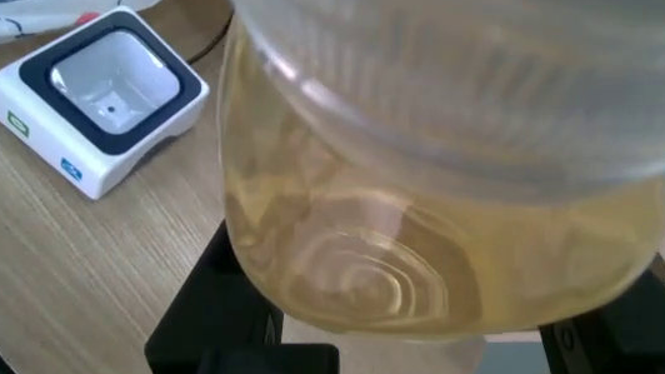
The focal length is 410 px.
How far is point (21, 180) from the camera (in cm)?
29.6
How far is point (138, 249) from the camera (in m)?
0.322
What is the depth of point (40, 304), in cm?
27.5
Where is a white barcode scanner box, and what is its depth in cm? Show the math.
Position in the image: (94, 99)
Edge pixels: (38, 154), (158, 35)
Span in pixels = √((158 − 38)² + (154 − 35)²) = 169 px
True span ≈ 12.6 cm
Distance from the camera = focal length × true span / span in pixels = 410 × 12.6 / 169 = 30.6 cm
